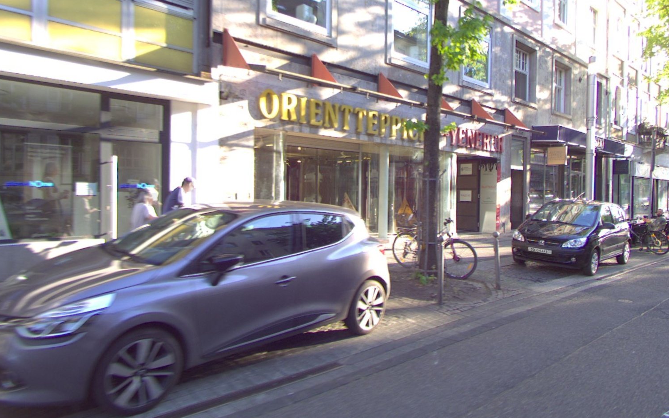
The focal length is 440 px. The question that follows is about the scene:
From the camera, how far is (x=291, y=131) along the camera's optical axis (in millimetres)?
10678

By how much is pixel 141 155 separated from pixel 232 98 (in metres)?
3.33

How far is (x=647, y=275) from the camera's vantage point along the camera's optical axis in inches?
355

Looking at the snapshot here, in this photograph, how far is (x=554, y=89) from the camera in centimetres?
1920

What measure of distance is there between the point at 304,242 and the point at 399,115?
8647 mm

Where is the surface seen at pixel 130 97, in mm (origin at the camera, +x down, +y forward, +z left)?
(-1917, 7777, 3661)

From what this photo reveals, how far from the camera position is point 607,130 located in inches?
933

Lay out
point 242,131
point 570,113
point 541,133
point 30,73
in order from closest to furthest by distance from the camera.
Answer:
point 30,73 → point 242,131 → point 541,133 → point 570,113

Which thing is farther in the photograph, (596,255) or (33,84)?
(596,255)

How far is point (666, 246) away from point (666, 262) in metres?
3.95

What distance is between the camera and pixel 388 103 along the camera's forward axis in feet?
40.1

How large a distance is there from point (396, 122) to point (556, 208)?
15.2 ft

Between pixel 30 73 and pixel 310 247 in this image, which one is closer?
pixel 310 247

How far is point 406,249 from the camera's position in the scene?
8905mm

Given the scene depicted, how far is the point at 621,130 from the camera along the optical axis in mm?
25429

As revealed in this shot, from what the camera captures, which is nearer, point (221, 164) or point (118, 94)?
point (118, 94)

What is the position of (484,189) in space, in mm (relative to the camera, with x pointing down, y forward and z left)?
(-699, 16716, -5634)

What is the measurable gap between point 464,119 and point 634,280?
25.1 feet

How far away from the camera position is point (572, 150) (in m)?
21.3

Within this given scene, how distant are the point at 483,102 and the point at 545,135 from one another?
394cm

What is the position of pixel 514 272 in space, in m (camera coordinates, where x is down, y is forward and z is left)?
(1.19, 8.83, -3.53)

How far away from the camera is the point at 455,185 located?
1759 centimetres

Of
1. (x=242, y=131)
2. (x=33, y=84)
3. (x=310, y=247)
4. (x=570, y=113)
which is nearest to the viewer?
(x=310, y=247)
